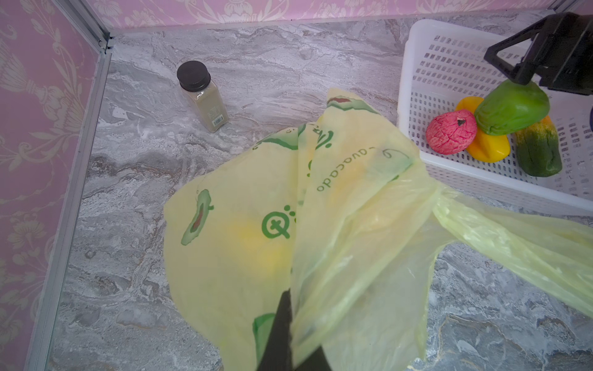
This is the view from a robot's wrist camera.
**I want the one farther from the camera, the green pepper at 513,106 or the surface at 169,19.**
The surface at 169,19, by depth.

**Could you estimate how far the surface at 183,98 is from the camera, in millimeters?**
About 406 mm from the camera.

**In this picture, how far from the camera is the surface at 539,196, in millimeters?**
275 mm.

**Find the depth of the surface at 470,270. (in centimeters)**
About 32.5 cm.

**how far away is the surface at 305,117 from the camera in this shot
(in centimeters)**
Its depth is about 40.5 cm.

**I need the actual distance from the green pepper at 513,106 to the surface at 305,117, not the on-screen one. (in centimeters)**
The distance is about 31.5 cm.

